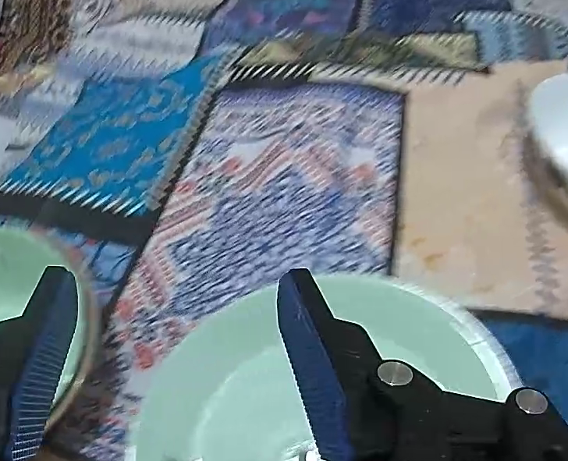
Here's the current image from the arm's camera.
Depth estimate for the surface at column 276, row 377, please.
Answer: By my estimate, the surface at column 276, row 377 is 24.9 centimetres from the camera.
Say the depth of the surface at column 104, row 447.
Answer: The camera is separated from the surface at column 104, row 447 by 23.6 centimetres.
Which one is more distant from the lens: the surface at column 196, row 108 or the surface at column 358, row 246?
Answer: Ranking the surface at column 196, row 108 and the surface at column 358, row 246 by depth, the farther comes out as the surface at column 196, row 108.
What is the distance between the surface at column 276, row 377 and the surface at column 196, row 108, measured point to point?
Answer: Measured point to point, the surface at column 276, row 377 and the surface at column 196, row 108 are 25.6 centimetres apart.
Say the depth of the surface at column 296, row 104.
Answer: The depth of the surface at column 296, row 104 is 37.6 centimetres.
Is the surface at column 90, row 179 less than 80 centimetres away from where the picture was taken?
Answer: yes
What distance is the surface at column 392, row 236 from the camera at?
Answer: In camera coordinates, the surface at column 392, row 236 has a depth of 29.4 centimetres.
